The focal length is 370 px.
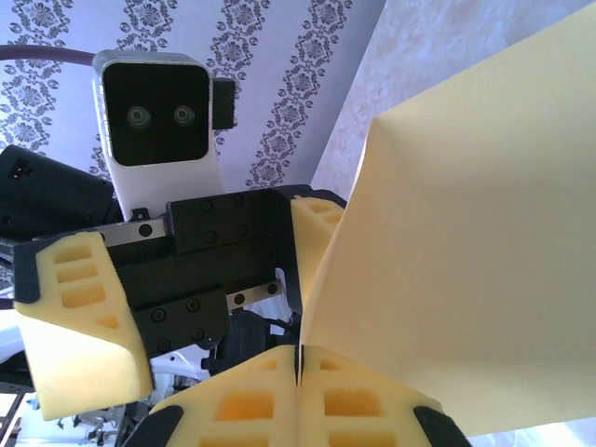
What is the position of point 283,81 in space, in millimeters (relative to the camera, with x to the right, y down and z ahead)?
(-26, -262, 656)

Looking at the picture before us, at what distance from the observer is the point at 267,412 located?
7.0 centimetres

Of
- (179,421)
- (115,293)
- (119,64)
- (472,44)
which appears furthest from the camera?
(472,44)

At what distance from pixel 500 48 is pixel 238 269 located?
1.099 feet

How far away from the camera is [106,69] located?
0.446 feet

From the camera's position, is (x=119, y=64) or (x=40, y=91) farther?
(x=40, y=91)

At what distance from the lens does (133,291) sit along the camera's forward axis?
0.162 m

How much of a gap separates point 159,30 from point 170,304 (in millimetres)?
562

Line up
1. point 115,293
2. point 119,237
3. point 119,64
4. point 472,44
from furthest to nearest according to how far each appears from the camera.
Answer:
point 472,44
point 119,237
point 119,64
point 115,293

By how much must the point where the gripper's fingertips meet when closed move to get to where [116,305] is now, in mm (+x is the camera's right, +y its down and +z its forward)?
(-52, -13, 9)

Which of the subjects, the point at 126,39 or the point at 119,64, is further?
the point at 126,39

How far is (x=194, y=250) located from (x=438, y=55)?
1.312 ft

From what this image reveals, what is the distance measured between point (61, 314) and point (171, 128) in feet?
0.300

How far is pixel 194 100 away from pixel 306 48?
1.817 feet

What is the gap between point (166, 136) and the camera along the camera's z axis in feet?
0.524

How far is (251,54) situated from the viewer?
626mm

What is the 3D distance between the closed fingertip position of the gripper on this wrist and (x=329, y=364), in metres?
0.016

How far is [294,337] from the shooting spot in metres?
0.561

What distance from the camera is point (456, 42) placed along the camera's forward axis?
408 millimetres

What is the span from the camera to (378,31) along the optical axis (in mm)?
591

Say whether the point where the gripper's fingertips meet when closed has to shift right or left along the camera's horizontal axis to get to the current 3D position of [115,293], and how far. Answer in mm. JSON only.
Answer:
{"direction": "left", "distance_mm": 54}

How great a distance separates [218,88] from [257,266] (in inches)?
3.53

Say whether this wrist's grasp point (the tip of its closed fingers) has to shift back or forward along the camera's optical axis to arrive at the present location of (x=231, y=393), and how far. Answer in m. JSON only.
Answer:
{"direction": "back", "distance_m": 0.024}

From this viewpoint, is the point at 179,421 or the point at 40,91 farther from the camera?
the point at 40,91

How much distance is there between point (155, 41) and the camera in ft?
1.911

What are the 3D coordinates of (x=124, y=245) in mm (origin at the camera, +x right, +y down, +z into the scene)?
(-80, 8, 168)

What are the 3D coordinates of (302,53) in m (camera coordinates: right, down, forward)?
(0.007, -0.307, 0.644)
